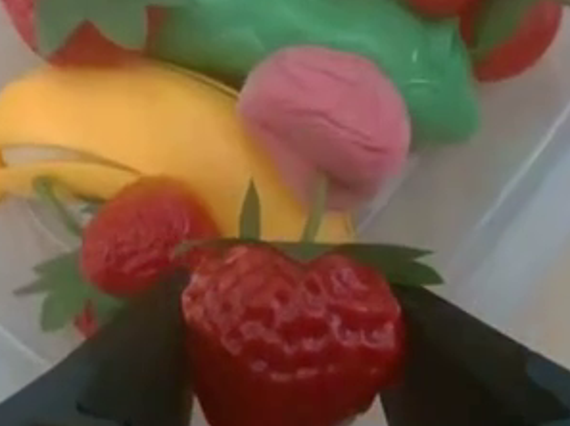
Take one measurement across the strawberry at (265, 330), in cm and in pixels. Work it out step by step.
Real size ~ 3.0 cm
Edge pixels: (190, 278), (369, 402)
Size in the image = sqrt((369 - 190)**2 + (402 - 278)**2) = 218 px
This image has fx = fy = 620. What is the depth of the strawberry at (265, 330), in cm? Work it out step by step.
Distance from the camera = focal length * real size / size in the image = 620 * 3.0 / 218 = 8.5 cm
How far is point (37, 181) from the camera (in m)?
0.136
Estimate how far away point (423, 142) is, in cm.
14.4
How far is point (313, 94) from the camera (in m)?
0.117
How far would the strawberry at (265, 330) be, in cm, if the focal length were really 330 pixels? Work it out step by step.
Distance from the camera = focal length * real size / size in the image = 330 * 3.0 / 218 = 4.5 cm
